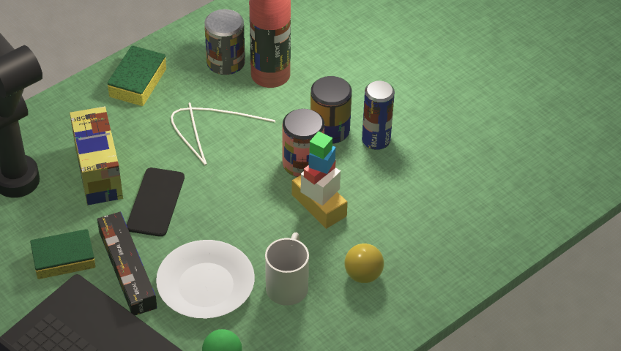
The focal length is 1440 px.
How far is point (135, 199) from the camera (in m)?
2.55
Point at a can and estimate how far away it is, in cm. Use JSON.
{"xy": [299, 138], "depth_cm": 250.4}
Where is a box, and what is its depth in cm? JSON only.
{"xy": [127, 263], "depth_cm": 240.5}
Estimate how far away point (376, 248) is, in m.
2.41
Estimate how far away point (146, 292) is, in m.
2.37
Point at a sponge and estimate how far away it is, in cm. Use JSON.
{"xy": [137, 75], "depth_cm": 269.6}
